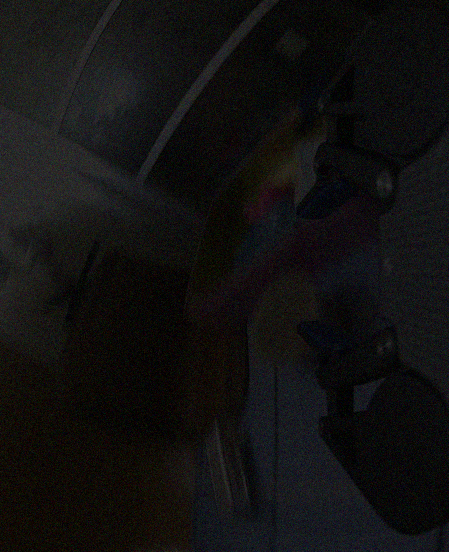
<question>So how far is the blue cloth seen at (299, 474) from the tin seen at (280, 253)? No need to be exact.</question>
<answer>0.22 m</answer>
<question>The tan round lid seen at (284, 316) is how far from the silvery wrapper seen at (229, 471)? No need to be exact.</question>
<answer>0.18 m</answer>
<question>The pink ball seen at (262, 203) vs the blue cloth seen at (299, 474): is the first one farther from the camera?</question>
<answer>yep</answer>
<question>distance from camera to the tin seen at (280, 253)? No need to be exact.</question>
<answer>0.27 m</answer>
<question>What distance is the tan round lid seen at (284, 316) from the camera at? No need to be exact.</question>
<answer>0.23 m</answer>
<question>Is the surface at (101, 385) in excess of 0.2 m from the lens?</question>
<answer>yep</answer>
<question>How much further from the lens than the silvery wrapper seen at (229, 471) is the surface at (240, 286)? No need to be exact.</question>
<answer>0.09 m</answer>
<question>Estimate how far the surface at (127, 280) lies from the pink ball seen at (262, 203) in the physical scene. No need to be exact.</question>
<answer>0.30 m</answer>
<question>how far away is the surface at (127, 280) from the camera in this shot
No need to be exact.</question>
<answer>0.52 m</answer>
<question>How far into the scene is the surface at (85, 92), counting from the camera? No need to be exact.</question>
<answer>0.46 m</answer>
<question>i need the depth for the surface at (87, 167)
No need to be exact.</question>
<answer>0.59 m</answer>
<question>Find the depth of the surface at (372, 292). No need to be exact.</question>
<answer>0.22 m</answer>
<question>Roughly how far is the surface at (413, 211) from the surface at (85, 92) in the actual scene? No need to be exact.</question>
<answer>0.68 m</answer>
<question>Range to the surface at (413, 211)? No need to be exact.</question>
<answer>0.05 m</answer>
